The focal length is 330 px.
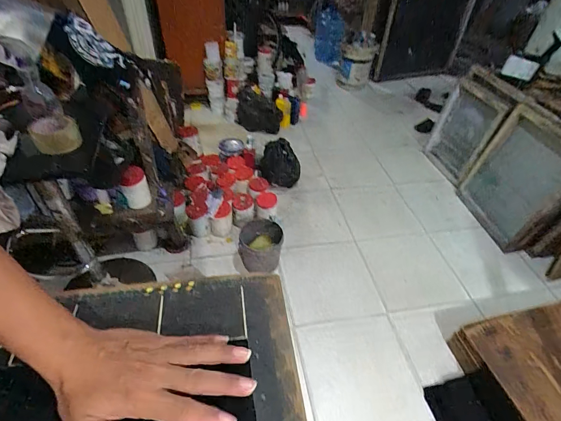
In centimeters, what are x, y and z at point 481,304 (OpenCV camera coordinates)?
(87.0, 40.5, 144.1)

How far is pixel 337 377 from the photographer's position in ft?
4.077

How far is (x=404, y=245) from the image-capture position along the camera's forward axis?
1.628m

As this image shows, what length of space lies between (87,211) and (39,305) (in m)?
1.185

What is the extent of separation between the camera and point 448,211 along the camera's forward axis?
184.8 cm

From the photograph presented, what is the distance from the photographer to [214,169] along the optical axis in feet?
5.864

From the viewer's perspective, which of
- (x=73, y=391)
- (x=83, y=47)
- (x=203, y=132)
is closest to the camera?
(x=73, y=391)

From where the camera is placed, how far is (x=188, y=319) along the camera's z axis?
40.7 cm

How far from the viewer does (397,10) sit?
236.0 cm

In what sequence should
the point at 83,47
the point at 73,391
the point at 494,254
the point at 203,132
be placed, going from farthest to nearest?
the point at 203,132 > the point at 494,254 > the point at 83,47 > the point at 73,391

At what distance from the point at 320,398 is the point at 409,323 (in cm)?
49.5

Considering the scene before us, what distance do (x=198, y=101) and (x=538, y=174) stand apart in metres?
2.060

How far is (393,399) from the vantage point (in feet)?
3.873

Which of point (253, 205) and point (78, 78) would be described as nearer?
point (78, 78)

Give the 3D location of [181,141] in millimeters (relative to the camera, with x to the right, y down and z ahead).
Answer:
(-507, -356, 1709)

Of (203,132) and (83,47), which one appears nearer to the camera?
(83,47)

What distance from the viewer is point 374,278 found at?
1.544 m

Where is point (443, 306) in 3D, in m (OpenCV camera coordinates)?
(0.701, 0.416, 1.435)

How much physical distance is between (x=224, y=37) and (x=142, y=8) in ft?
1.661

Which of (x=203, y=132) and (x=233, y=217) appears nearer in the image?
(x=233, y=217)

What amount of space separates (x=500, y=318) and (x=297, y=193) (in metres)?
1.097

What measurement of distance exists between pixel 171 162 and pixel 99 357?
143.6 centimetres

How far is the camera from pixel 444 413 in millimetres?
1151
